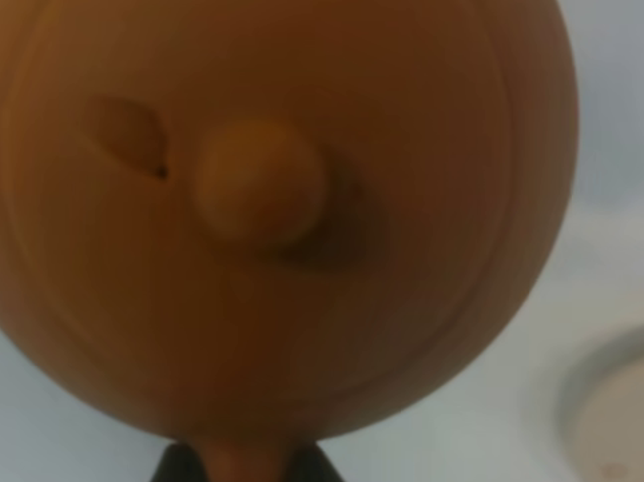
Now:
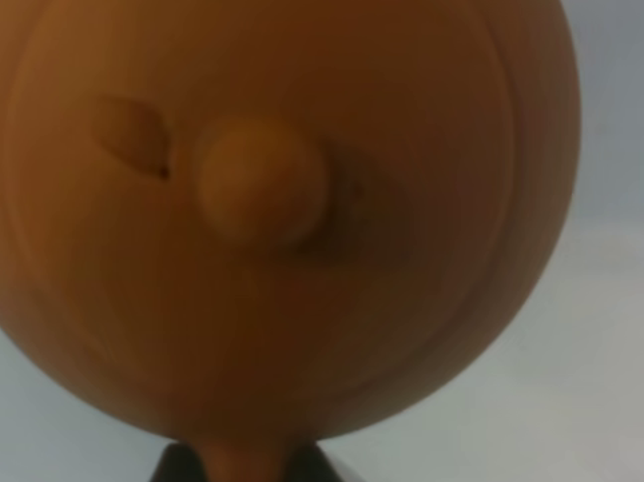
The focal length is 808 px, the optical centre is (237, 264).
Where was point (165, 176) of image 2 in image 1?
moved
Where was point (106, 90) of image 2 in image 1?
moved
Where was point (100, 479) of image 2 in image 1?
out of view
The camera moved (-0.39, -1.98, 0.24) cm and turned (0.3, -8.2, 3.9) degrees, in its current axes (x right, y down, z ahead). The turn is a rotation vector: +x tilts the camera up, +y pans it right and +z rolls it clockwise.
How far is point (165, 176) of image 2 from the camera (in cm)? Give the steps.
Match in image 1: it moved, so can't triangulate
Depth ≈ 9.0 cm
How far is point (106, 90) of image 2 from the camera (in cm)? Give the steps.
Match in image 1: it moved, so can't triangulate
Depth ≈ 8.8 cm
